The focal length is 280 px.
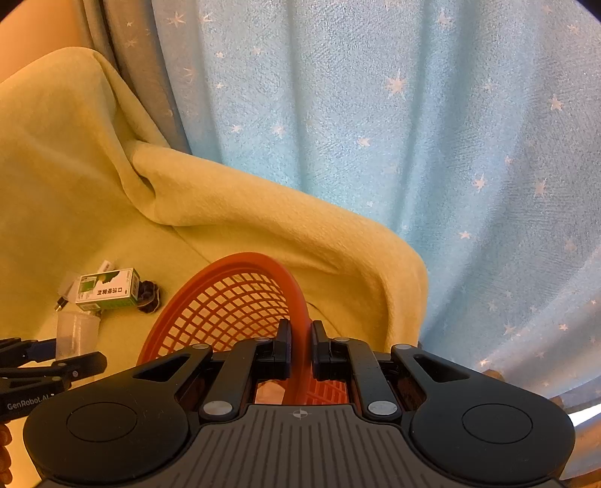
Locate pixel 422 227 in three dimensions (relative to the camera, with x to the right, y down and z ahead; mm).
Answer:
(210, -58, 454)

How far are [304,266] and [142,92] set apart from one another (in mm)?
505

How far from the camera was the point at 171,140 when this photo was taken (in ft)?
1.760

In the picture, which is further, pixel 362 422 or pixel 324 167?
pixel 324 167

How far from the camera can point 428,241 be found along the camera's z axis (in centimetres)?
46.0

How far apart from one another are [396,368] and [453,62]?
364 mm

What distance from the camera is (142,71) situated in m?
0.407

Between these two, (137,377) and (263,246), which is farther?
(263,246)

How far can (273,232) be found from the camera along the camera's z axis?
324 millimetres

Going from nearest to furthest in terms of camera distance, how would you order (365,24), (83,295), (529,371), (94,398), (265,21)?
(94,398) < (365,24) < (265,21) < (83,295) < (529,371)

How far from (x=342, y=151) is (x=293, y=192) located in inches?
4.74

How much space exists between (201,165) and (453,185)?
14.59 inches

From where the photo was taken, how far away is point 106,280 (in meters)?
0.371

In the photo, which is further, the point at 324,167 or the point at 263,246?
the point at 324,167

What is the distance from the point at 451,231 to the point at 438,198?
59mm

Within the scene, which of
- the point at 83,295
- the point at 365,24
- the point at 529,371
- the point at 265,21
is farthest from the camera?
the point at 529,371

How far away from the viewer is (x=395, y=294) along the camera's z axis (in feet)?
0.943

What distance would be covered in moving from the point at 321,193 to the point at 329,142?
8.6 centimetres

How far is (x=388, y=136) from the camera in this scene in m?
0.346

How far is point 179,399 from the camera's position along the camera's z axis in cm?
6.0

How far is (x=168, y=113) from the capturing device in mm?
493

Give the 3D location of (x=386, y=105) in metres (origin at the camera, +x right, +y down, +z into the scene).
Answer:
(0.110, -0.201, 0.314)

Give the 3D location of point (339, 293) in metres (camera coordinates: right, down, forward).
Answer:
(0.047, 0.041, 0.346)
